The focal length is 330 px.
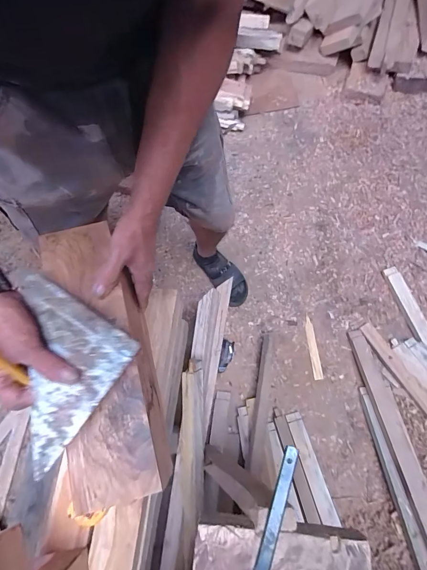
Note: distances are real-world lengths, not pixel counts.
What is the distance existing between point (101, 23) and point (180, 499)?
33.93 inches

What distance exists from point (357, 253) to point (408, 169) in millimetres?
401

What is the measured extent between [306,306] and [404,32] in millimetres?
1188

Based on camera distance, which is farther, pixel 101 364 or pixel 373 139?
pixel 373 139

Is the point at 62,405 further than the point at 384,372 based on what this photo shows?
No

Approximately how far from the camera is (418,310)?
1063mm

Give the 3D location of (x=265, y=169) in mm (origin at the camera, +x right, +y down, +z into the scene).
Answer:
(206, -452, 1300)

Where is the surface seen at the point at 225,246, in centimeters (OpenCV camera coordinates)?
(4.2, -13.7, 118.8)

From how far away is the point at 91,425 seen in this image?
39.4 centimetres

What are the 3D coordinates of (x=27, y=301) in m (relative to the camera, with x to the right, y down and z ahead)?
(-0.218, 0.020, 0.387)

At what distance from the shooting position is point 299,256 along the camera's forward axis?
1.184 meters

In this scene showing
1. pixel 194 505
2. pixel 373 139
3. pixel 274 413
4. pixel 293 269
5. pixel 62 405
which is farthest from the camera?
pixel 373 139

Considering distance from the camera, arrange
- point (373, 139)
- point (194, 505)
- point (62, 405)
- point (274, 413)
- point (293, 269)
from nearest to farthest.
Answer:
point (62, 405) < point (194, 505) < point (274, 413) < point (293, 269) < point (373, 139)

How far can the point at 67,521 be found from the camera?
0.528 metres

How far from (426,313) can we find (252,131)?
0.935 m

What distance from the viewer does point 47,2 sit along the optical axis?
35.0cm

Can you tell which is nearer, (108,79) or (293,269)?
(108,79)

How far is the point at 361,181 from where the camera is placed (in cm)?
125.8

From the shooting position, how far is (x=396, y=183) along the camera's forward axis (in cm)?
124.2

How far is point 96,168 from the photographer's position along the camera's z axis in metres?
0.511

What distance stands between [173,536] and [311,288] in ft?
2.650

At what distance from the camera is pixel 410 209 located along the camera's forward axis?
121.6cm

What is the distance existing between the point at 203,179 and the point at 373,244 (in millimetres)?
829
